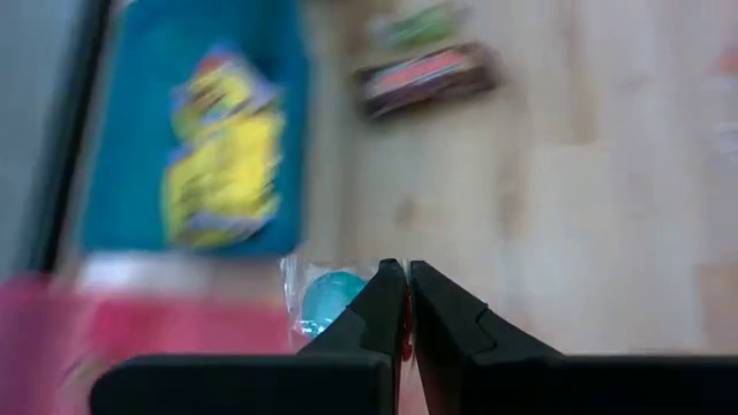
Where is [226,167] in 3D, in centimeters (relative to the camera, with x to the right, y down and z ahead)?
(-10.2, -3.0, 26.0)

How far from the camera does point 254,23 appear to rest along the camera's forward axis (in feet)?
0.904

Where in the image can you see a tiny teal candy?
(329,299)

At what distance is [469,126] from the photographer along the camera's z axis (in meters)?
0.263

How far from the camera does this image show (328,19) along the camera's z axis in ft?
1.005

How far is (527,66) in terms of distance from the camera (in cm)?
26.6

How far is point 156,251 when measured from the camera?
0.863ft

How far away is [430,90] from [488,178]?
0.071 meters

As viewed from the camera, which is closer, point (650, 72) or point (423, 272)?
point (423, 272)

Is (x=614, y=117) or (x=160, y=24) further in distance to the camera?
(x=160, y=24)

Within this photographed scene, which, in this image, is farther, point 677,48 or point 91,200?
point 677,48

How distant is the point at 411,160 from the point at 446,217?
0.048 metres

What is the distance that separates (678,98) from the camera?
0.242 metres

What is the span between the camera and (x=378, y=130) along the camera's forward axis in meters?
0.275

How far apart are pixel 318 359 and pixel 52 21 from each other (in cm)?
50.3

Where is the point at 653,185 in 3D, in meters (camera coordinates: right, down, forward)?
(0.177, -0.016, 0.233)

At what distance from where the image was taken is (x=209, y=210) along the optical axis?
26.3cm

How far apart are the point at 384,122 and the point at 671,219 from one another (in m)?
0.194
